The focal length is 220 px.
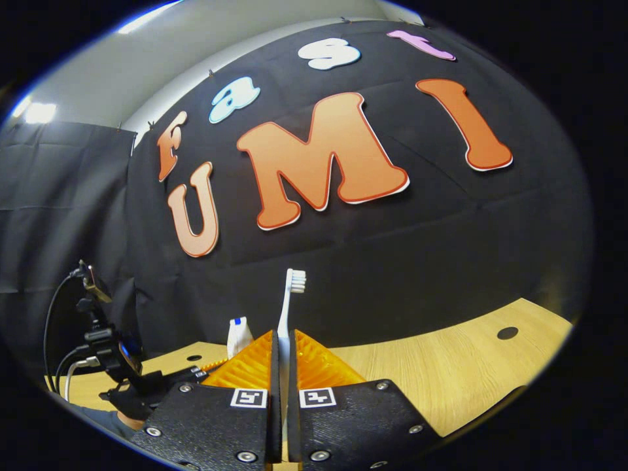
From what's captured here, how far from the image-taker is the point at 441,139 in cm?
33.7

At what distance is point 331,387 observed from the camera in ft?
0.203

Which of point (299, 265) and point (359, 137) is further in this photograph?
point (299, 265)

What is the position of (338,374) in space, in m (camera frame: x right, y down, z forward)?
(0.015, 0.073, 0.078)

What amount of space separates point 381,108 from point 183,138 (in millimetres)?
731

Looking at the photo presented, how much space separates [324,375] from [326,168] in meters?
0.423

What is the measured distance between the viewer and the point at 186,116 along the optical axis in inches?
24.98

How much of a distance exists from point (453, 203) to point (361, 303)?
310mm

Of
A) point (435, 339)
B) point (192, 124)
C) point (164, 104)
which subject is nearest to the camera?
point (435, 339)

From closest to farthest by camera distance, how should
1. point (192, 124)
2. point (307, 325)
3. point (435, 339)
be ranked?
1. point (435, 339)
2. point (307, 325)
3. point (192, 124)

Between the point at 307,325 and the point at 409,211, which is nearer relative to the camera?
the point at 409,211

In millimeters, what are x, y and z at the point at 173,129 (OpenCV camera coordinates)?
(-599, -558, 670)

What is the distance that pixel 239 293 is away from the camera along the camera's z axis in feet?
1.801

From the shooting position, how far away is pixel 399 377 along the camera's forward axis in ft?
0.912

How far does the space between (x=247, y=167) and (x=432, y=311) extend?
0.600 meters

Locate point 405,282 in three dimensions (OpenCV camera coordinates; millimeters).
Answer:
(195, 107, 399)

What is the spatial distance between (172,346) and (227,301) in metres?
0.515

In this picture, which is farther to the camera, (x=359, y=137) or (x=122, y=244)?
(x=122, y=244)

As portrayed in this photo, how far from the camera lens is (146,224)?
0.706 metres

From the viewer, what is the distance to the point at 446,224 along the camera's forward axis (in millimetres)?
360

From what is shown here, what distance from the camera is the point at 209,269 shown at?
1.960ft

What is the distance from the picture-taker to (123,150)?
705mm

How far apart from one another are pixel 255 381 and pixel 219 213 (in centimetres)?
57.1
